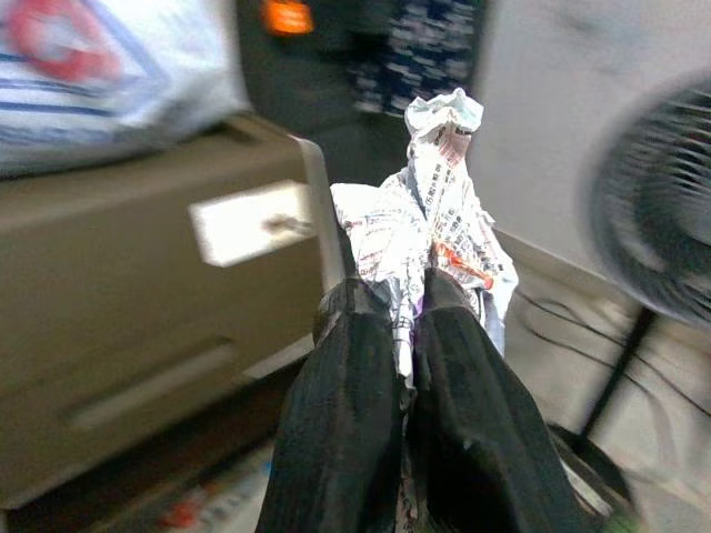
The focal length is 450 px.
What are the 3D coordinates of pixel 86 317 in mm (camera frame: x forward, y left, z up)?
(326, 193, -37)

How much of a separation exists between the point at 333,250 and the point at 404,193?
35.6 cm

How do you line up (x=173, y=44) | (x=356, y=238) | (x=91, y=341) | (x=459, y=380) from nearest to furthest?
(x=459, y=380)
(x=356, y=238)
(x=91, y=341)
(x=173, y=44)

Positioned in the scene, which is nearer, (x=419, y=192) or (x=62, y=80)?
(x=419, y=192)

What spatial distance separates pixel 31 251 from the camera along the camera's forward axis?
0.972ft

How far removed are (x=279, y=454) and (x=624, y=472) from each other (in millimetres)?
1080

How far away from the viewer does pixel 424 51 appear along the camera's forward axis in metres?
1.07

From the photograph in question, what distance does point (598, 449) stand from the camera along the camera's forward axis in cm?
88.9

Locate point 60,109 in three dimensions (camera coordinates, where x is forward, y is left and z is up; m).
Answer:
(0.350, 0.228, 0.121)

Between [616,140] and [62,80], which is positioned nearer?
[62,80]

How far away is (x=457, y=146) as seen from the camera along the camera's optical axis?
112mm

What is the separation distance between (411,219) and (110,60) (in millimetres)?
362

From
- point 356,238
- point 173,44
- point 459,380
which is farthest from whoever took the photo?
point 173,44

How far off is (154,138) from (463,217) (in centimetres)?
38.5

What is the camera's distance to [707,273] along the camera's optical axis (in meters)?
0.47

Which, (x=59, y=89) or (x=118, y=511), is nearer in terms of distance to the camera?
(x=59, y=89)

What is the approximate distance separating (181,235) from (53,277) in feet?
0.29

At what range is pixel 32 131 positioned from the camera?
1.137 ft

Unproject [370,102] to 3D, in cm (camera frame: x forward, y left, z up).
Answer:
(103.6, -3.8, 37.3)

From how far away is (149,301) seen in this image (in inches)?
13.81

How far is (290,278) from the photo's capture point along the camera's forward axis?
1.416 ft

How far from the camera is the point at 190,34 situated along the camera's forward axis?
1.391 ft

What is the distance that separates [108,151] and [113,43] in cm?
8.7
